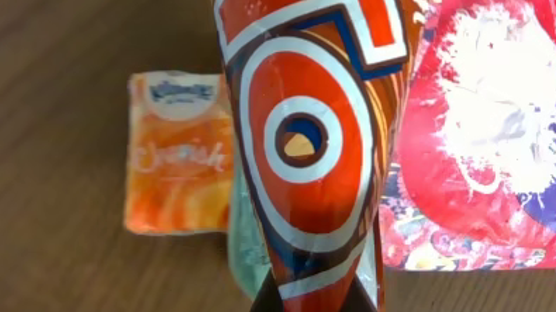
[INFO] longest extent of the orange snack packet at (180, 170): 7 cm
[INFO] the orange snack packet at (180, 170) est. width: 5 cm
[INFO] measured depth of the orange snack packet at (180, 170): 20 cm
